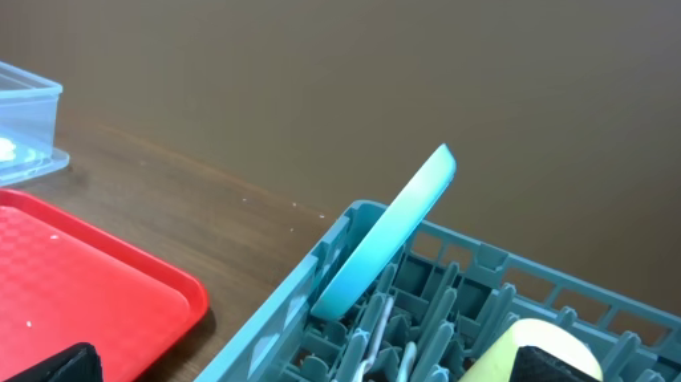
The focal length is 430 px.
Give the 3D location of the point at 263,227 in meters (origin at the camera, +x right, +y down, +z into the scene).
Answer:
(-0.102, 0.048, 0.561)

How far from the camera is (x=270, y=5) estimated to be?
60.4cm

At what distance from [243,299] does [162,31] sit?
47.2 cm

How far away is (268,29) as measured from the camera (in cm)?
61.4

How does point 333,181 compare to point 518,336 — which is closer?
point 518,336

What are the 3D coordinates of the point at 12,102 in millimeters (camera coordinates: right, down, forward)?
(-373, -101, 462)

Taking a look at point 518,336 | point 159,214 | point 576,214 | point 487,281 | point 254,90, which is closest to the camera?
point 518,336

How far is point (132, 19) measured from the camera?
672 mm

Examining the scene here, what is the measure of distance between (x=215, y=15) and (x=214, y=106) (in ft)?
0.438

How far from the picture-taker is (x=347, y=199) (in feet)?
2.129

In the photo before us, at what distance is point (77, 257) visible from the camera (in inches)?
15.29

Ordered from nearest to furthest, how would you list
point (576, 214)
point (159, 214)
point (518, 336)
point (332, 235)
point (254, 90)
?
1. point (518, 336)
2. point (332, 235)
3. point (159, 214)
4. point (576, 214)
5. point (254, 90)

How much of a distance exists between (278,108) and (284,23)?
11.8cm

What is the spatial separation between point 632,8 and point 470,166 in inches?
9.24

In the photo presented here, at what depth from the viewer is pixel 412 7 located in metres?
0.553

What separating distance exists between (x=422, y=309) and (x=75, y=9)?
728 millimetres

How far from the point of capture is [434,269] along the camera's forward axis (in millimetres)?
469

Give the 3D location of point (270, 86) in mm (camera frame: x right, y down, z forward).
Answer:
(-105, -153, 636)

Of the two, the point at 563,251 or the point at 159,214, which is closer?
the point at 159,214

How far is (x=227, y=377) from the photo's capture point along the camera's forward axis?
20.9 centimetres

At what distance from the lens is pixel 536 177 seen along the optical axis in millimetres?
565

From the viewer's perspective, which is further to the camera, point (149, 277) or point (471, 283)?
point (471, 283)

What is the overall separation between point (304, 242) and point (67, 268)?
276 millimetres
